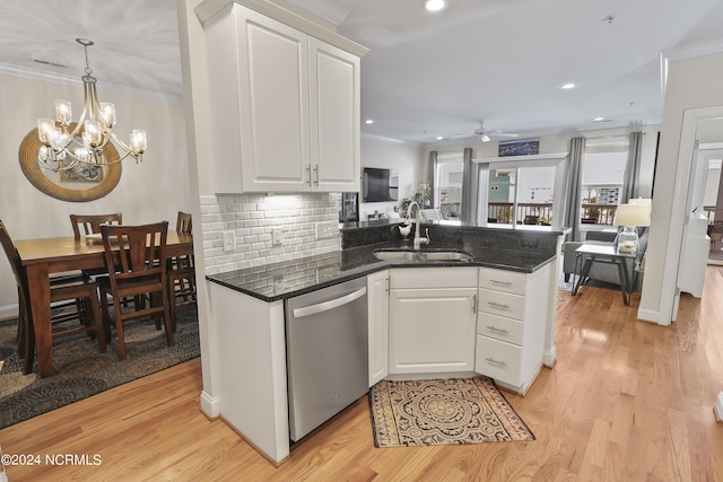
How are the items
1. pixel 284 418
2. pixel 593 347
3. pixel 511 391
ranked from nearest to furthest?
pixel 284 418 < pixel 511 391 < pixel 593 347

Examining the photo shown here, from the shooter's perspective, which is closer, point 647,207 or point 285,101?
point 285,101

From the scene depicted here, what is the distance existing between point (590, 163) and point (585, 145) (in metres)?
0.40

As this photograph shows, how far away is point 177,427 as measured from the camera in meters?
2.06

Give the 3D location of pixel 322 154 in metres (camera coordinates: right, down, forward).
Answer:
(-0.25, -0.56, 2.23)

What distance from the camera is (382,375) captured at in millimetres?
2369

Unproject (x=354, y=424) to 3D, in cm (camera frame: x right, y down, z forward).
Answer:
(-4, 110, 207)

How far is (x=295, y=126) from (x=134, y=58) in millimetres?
2525

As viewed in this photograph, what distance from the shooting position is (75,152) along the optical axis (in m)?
3.49

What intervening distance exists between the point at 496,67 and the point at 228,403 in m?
3.84

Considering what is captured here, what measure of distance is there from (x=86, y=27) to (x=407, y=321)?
11.1ft

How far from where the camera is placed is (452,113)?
18.6 feet

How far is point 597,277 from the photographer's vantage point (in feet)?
15.8

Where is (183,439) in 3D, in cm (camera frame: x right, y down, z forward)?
(-100, 112, 195)

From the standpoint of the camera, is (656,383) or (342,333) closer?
(342,333)

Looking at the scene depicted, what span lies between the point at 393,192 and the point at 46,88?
6.41 metres

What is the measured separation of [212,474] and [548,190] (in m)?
8.16

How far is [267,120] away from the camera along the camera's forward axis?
1913 mm

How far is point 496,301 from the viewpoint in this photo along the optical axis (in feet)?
7.52

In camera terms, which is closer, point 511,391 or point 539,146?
point 511,391

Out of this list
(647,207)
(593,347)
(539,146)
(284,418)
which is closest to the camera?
(284,418)

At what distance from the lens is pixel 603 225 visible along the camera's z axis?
23.6ft

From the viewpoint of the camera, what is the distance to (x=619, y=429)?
2.01 metres
